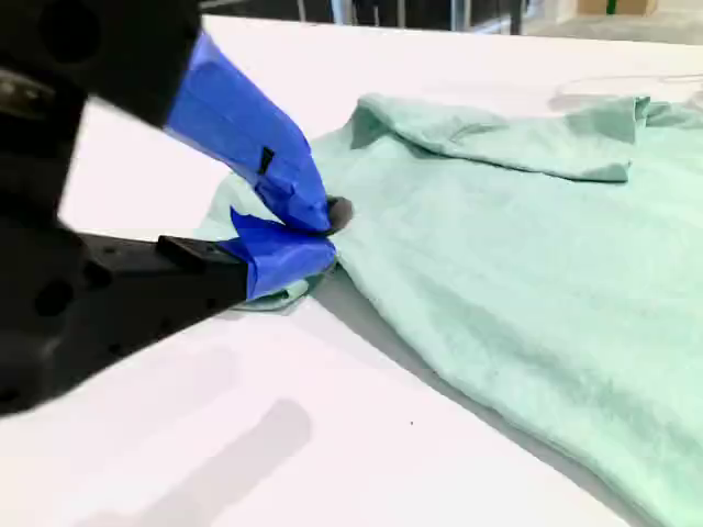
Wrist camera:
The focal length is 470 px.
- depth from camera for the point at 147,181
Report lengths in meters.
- Estimated at 0.325 m.
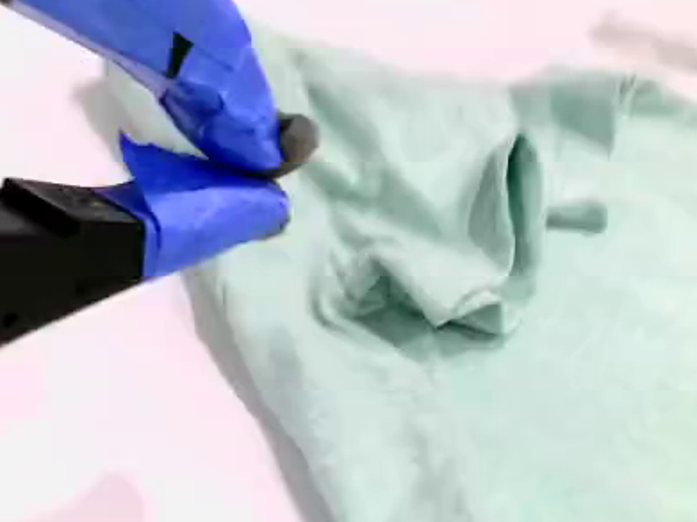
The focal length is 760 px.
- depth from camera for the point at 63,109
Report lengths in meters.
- Estimated at 0.283 m.
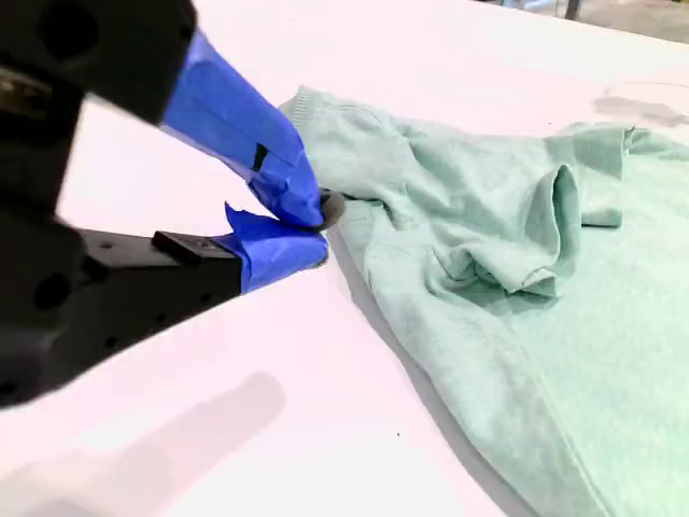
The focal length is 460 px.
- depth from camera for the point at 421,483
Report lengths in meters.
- Estimated at 0.138 m.
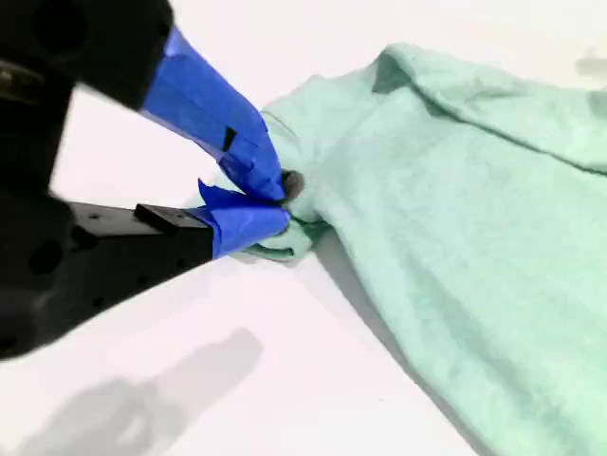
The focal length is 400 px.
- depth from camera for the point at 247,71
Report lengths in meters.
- Estimated at 0.398 m.
